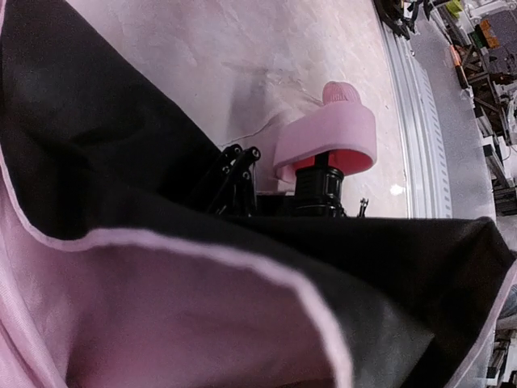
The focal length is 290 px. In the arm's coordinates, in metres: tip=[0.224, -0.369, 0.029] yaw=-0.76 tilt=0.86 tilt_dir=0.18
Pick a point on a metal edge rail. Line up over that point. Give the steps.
Metal edge rail: pixel (407, 121)
Going straight down, the gripper lands at: (227, 321)
Offset right in the picture ≈ 0.210 m
Offset up in the picture ≈ 0.155 m
Picture right, in the arm's axes = (cos(yaw), sin(yaw)) = (cos(-0.76), sin(-0.76)) = (0.725, -0.689)
Picture up, in the arm's axes = (-sin(yaw), cos(yaw)) = (0.689, 0.725)
Move = offset right × picture right + offset up × picture up = 0.210 × (0.725, -0.689) + 0.155 × (0.689, 0.725) = (0.259, -0.032) m
Goal = tip + move = (0.224, -0.369) + (0.259, -0.032) = (0.483, -0.401) m
Length of the move = √(0.259² + (-0.032)²) = 0.261 m
Lined up before the move (within 0.02 m)? 0.261 ≥ 0.02, so no
